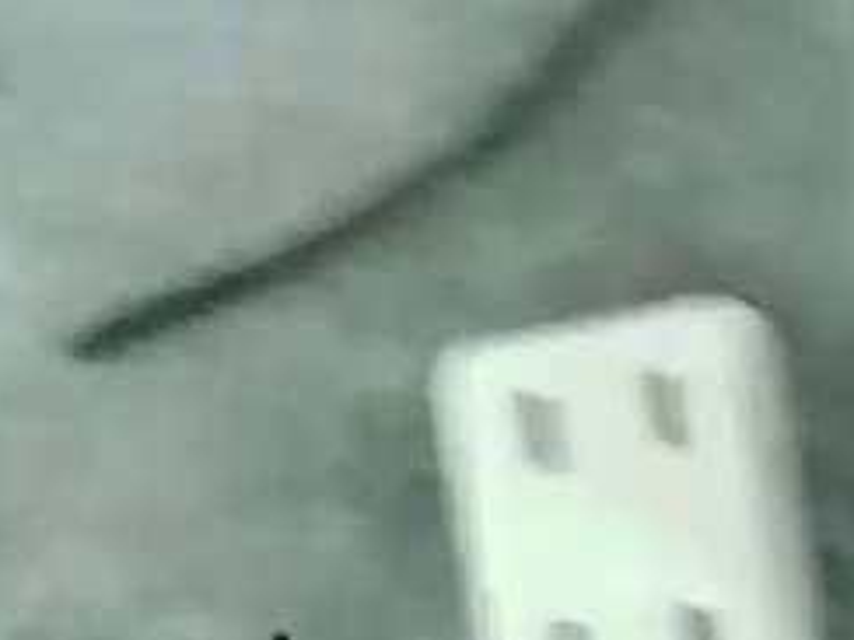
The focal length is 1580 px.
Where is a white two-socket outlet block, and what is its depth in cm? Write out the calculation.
Location: (617, 449)
Edges: (475, 633), (813, 574)
Span in pixels = √((813 - 475)² + (633 - 574)²) = 343 px
Real span ≈ 3.2 cm
Distance = focal length · real span / span in pixels = 1580 · 3.2 / 343 = 14.7 cm
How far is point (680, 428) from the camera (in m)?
0.15
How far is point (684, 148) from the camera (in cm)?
17.3
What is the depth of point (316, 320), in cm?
18.1
